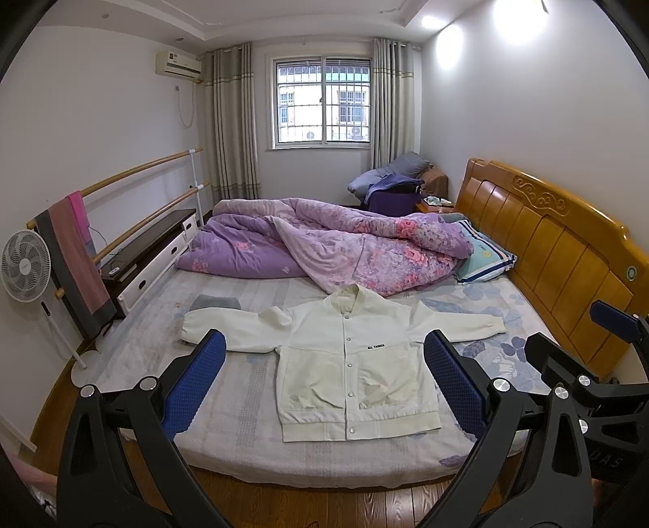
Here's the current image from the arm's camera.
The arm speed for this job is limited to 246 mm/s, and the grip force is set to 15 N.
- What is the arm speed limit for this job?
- The arm speed limit is 246 mm/s.
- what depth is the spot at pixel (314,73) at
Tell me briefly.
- The spot at pixel (314,73) sits 2.77 m from the camera.
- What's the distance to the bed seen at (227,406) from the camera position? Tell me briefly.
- The estimated depth of the bed seen at (227,406) from the camera is 0.63 m.
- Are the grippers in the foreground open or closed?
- They are open.
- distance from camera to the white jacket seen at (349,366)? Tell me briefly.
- The white jacket seen at (349,366) lies at roughly 0.78 m from the camera.
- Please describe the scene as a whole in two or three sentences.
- A bed with a wooden headboard stands in a white-walled bedroom, with a cream jacket spread on it and a rumpled purple and pink floral quilt behind the jacket. A window with grey curtains is at the back, and a wooden-railed rack and a white fan are on the left. Black gripper arms with blue textured pads extend into the foreground from both sides.
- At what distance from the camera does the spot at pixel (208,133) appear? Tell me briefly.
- The camera is separated from the spot at pixel (208,133) by 2.99 m.
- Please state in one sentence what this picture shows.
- The picture shows a bedroom in which a cream button-front jacket is laid out flat on a bed, with black robotic grippers visible in the foreground.
